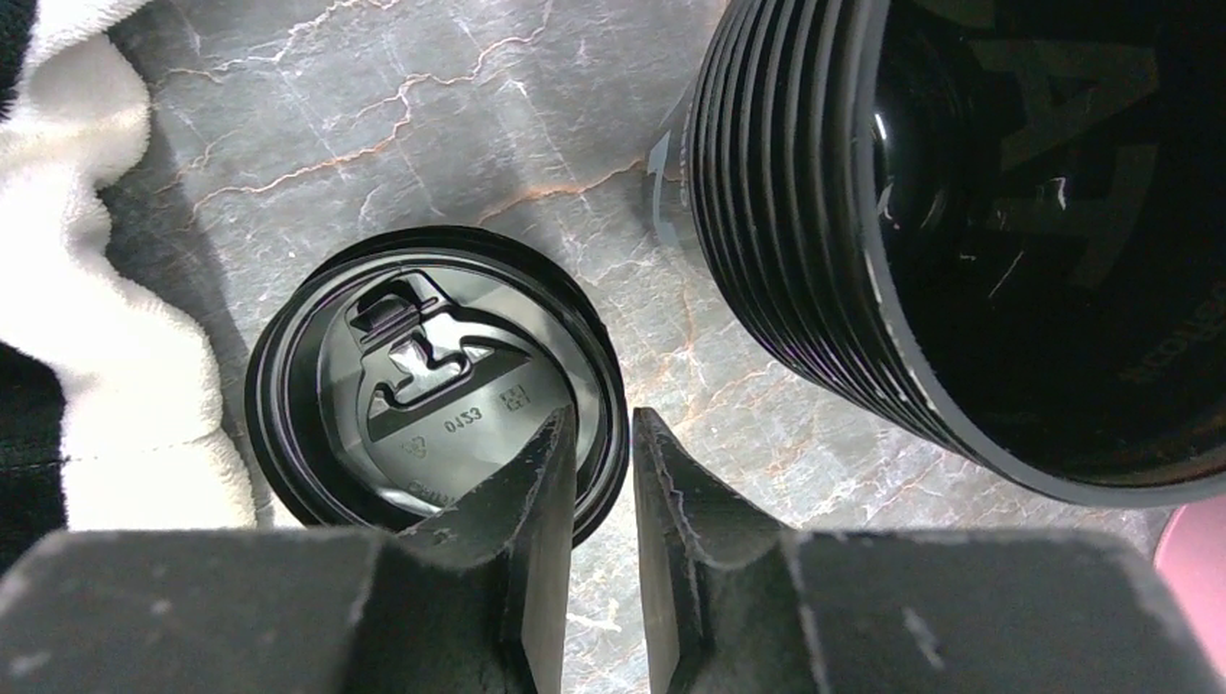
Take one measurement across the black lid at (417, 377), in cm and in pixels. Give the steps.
Actual span ≈ 9.0 cm
Edges: (249, 367), (622, 391)
Span in pixels = √((622 - 249)² + (391 - 367)²) = 374 px
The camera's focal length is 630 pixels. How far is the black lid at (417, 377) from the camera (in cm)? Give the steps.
Depth = focal length · actual span / span in pixels = 630 · 9.0 / 374 = 15.2 cm
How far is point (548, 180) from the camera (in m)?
0.189
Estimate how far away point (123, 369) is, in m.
0.152
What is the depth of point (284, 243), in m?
0.179
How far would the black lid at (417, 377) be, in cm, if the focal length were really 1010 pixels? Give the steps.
Depth = focal length · actual span / span in pixels = 1010 · 9.0 / 374 = 24.3 cm
